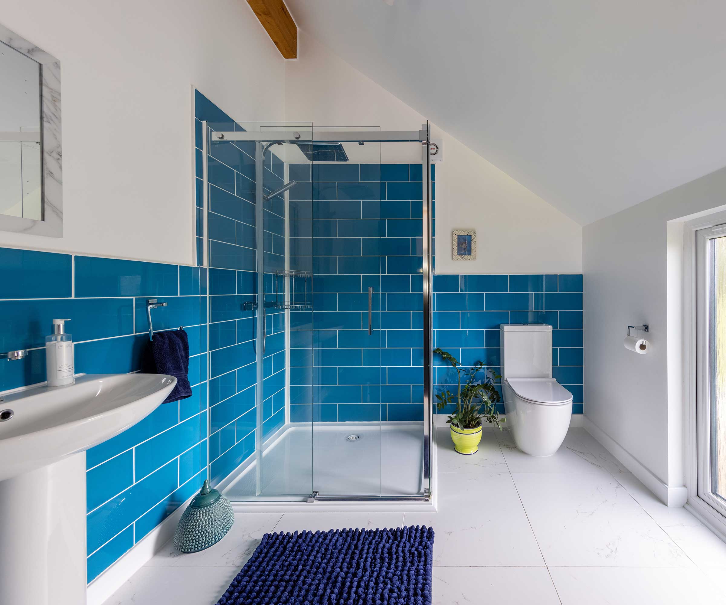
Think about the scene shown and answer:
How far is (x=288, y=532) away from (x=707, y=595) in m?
1.61

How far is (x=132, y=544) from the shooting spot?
4.96 ft

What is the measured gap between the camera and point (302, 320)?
1997mm

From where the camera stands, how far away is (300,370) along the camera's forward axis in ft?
6.59

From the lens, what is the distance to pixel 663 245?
200 centimetres

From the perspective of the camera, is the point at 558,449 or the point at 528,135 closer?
the point at 528,135

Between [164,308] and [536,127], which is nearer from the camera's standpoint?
[164,308]

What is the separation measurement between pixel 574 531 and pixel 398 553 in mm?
842

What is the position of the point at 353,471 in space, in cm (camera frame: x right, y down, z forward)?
(-5, 90, 209)

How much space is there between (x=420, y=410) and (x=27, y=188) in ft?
8.79

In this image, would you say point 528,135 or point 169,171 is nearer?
point 169,171

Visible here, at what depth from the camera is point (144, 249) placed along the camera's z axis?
1.55 m

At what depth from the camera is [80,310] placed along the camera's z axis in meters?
1.27

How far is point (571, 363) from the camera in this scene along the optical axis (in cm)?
305

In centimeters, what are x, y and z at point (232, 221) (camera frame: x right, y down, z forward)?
(-68, -42, 204)

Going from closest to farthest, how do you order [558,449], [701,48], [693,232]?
[701,48] < [693,232] < [558,449]

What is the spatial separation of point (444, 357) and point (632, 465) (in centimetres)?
129

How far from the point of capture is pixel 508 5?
1.46 meters

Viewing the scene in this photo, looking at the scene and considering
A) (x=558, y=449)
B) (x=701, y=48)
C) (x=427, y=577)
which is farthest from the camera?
(x=558, y=449)

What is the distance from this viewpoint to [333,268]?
197 centimetres

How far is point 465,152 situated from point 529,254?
3.03 feet

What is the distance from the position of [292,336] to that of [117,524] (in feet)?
3.33

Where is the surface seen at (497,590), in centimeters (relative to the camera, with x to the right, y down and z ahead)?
(50, 107, 146)
